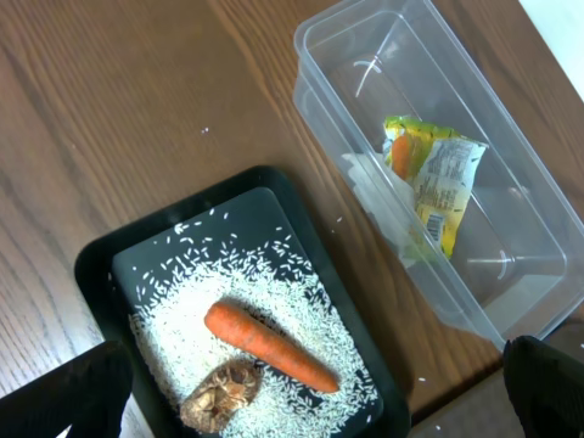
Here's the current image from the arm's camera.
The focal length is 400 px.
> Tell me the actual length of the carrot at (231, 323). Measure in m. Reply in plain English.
Physically, the carrot at (231, 323) is about 0.129 m in length.
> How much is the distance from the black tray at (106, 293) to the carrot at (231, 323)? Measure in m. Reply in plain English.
distance from the black tray at (106, 293) to the carrot at (231, 323) is roughly 0.110 m
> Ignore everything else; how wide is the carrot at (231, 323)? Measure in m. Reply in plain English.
The carrot at (231, 323) is roughly 0.025 m across.
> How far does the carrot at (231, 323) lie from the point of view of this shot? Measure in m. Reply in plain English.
The depth of the carrot at (231, 323) is 0.332 m.
